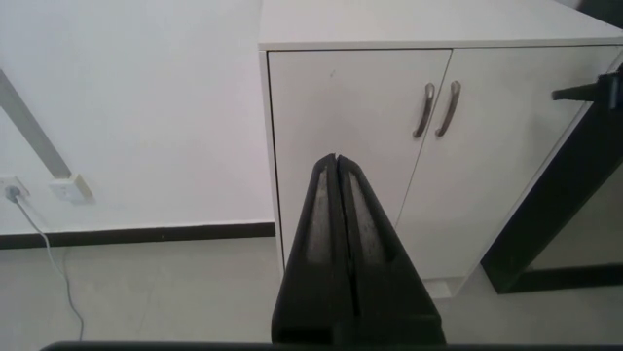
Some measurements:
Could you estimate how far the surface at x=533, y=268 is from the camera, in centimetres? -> 92.8 centimetres
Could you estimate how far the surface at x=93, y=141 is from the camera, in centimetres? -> 78.9 centimetres
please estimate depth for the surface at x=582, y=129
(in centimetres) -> 65.8 centimetres
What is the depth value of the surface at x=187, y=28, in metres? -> 0.631 metres
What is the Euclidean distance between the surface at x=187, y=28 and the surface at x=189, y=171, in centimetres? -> 38.0 centimetres
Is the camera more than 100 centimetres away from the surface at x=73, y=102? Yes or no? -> No
